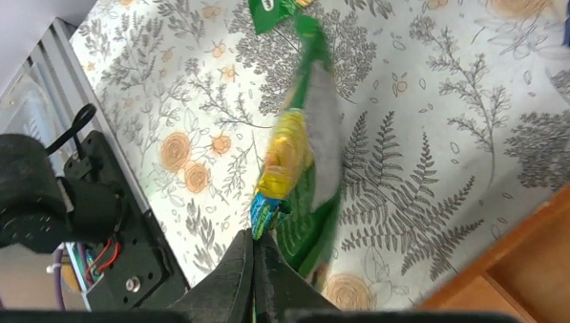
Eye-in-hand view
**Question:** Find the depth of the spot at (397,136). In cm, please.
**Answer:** roughly 30.0 centimeters

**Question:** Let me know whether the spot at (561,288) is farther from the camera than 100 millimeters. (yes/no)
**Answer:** yes

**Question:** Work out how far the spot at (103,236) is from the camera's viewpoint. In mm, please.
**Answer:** roughly 387 millimeters

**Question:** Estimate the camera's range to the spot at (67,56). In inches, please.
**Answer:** roughly 20.6 inches

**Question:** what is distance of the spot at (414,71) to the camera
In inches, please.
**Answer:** roughly 12.0 inches

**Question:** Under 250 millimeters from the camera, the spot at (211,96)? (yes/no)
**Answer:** no

